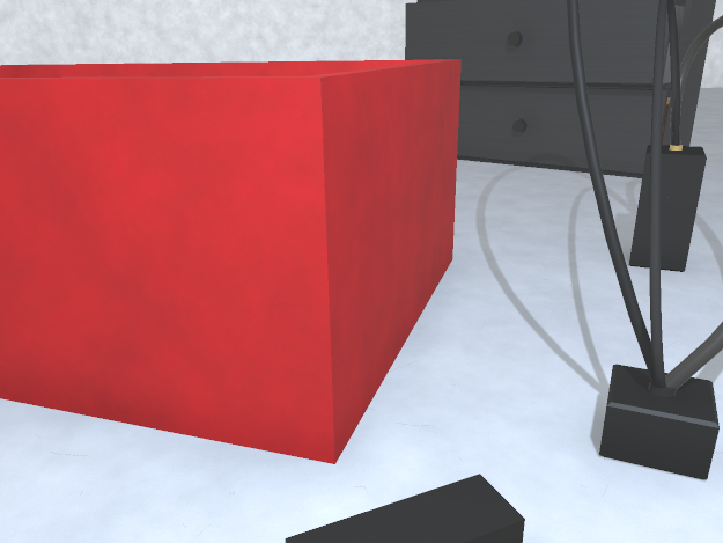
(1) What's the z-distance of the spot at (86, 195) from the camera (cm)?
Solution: Around 36 centimeters.
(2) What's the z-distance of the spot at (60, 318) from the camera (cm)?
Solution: Around 39 centimeters.
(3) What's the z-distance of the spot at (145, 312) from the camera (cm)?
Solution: Around 37 centimeters.
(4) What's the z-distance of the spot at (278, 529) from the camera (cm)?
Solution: Around 31 centimeters.
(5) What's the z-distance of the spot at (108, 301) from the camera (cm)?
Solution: Around 38 centimeters.
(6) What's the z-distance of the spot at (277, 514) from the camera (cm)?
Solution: Around 32 centimeters.
